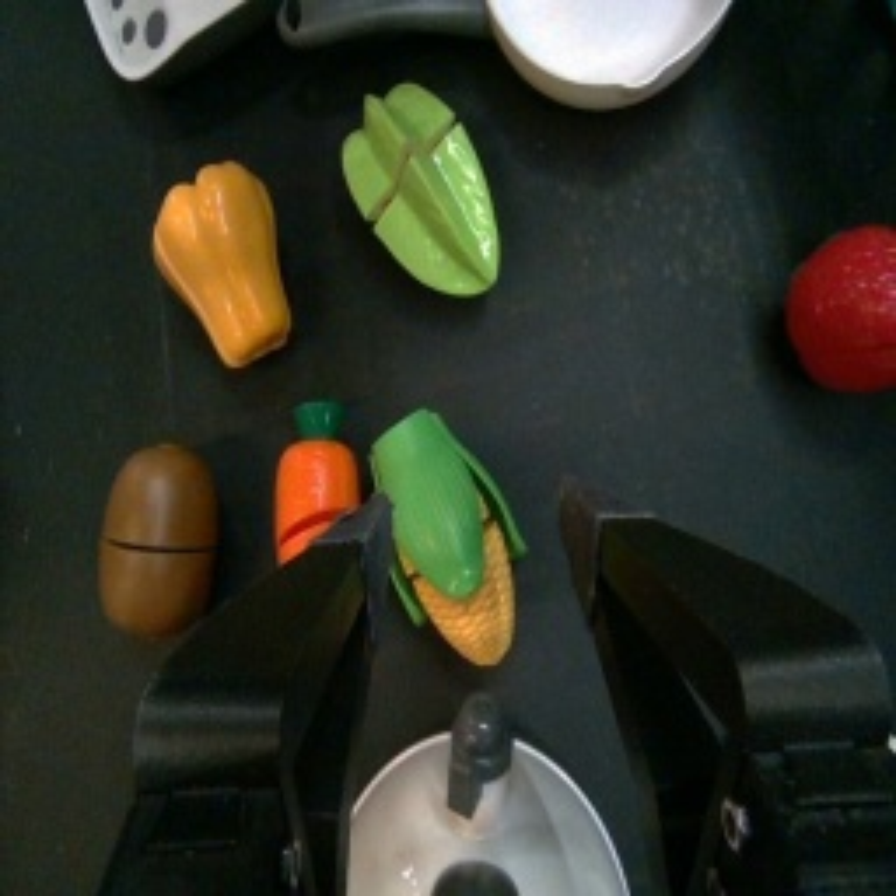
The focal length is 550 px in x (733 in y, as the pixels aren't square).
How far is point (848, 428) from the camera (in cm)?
23.6
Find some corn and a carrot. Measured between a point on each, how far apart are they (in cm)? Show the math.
Corn: pixel (449, 540), depth ≈ 19.9 cm
Carrot: pixel (316, 484), depth ≈ 20.5 cm
Gap in the image plane ≈ 5.2 cm
Depth gap = 20.5 - 19.9 = 0.6 cm
Total distance = √(gap in the image plane² + depth gap²) = √(5.2² + 0.6²) = 5.2 cm
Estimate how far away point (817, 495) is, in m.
0.234
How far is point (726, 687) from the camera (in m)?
0.077
